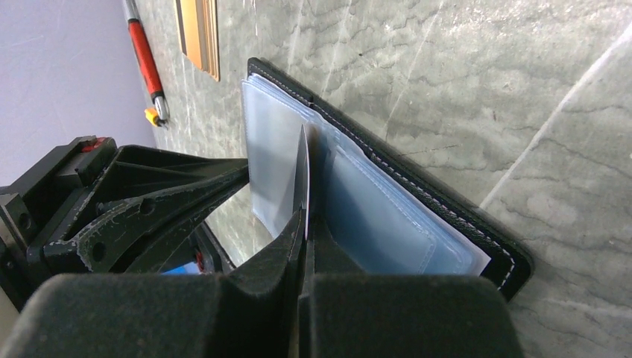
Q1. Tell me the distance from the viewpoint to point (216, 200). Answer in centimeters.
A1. approximately 19.7 cm

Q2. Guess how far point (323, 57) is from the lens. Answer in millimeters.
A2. approximately 130 mm

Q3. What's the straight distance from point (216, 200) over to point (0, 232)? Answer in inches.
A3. approximately 3.8 in

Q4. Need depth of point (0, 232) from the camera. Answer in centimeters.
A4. approximately 11.4 cm

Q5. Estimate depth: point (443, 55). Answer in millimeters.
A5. approximately 87 mm

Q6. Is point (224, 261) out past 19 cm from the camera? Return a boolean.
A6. true

